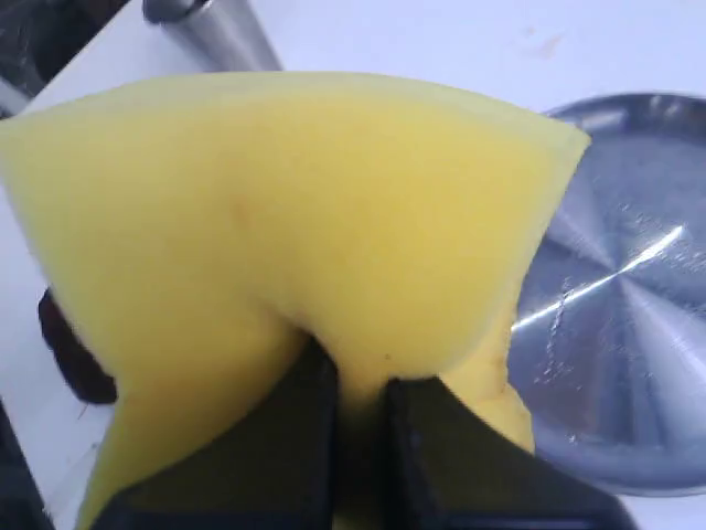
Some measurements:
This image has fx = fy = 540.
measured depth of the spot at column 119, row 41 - 67 centimetres
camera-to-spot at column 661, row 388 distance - 32 centimetres
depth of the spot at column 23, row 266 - 57 centimetres
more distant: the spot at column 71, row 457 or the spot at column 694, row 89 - The spot at column 71, row 457
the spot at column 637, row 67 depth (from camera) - 41 centimetres
